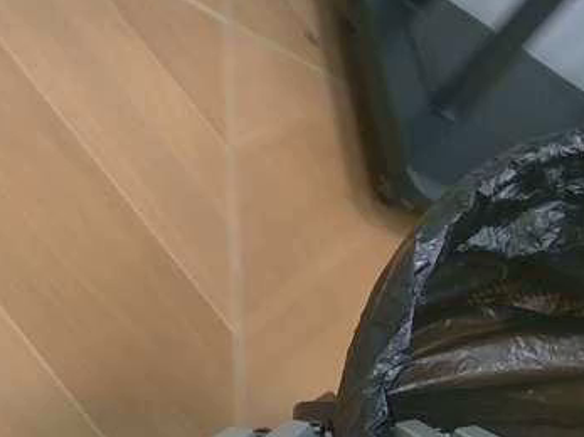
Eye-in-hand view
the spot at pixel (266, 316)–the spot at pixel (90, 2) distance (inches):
14
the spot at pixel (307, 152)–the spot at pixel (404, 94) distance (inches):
5
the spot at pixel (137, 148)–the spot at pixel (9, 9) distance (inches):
7
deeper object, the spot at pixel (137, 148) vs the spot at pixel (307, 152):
spot at pixel (307, 152)
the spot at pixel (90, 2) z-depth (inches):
27
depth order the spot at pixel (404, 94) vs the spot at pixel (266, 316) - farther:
spot at pixel (404, 94)
